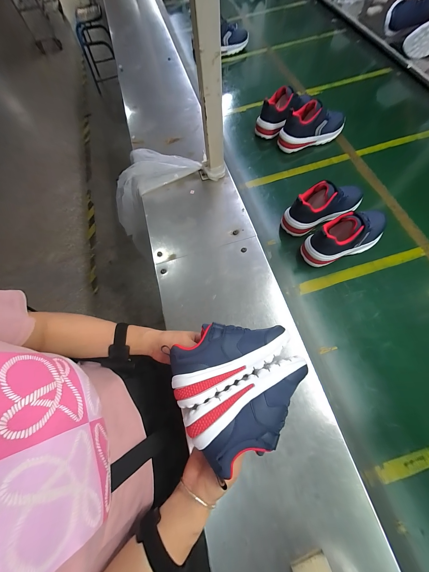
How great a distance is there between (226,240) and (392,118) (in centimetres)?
105.5

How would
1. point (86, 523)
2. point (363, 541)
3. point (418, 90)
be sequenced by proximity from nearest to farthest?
point (86, 523)
point (363, 541)
point (418, 90)

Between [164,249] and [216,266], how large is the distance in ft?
0.464

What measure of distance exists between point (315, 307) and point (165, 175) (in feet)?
1.772

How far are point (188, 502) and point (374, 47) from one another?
5.540 feet

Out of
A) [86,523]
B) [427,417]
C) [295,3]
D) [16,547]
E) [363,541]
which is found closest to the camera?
[16,547]

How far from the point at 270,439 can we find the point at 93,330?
1.083 feet

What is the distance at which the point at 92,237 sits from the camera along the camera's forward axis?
4.623 ft

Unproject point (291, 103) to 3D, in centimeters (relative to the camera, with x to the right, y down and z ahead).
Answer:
(24.1, -56.8, 63.6)

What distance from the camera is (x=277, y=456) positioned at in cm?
34.8

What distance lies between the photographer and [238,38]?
0.873 metres

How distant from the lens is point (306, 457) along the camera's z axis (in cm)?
34.6

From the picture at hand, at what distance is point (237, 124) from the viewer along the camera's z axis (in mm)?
733

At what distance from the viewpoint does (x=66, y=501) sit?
0.644 ft

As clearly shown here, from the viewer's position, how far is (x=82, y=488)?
21.3 centimetres

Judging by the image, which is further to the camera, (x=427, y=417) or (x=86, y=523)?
(x=427, y=417)

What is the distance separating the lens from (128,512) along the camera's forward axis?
0.959 ft

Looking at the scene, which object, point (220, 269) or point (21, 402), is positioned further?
point (220, 269)

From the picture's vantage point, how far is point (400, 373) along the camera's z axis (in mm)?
405

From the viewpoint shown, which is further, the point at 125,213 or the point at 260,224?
the point at 125,213

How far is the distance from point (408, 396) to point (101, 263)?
150.5 cm

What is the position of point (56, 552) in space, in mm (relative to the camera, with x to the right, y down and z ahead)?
(-135, 227, 174)

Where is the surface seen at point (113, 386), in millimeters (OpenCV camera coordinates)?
(-181, 181, 367)
